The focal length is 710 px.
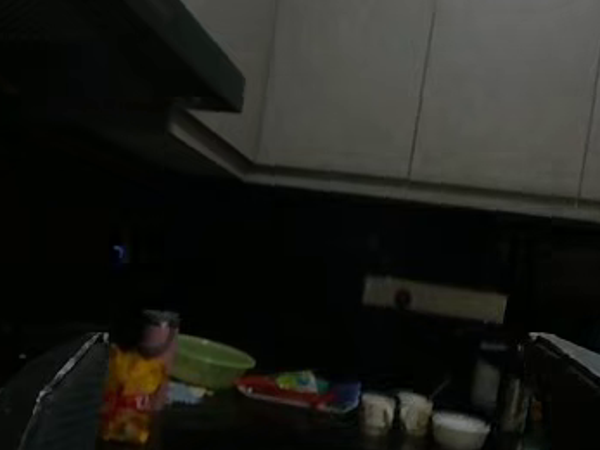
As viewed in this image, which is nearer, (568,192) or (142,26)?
(142,26)

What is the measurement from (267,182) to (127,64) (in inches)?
25.46

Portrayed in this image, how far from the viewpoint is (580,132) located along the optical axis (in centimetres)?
143.4

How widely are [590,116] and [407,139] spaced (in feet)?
1.179

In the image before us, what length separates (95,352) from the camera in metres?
0.102

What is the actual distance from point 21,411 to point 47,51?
0.926 metres

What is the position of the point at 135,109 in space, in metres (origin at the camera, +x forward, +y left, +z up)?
(1.122, 0.259, 0.179)

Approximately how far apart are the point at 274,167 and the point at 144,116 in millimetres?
466

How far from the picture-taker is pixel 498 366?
4.957 feet

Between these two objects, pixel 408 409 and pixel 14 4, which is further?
pixel 408 409

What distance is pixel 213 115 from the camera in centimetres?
128.6

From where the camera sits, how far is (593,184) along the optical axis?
141.8 cm

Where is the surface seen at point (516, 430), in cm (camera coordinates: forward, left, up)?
(148.3, -46.1, -43.8)

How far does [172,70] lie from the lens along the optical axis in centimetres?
94.2

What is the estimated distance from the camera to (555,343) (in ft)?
0.342

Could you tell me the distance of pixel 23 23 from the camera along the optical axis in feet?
2.791
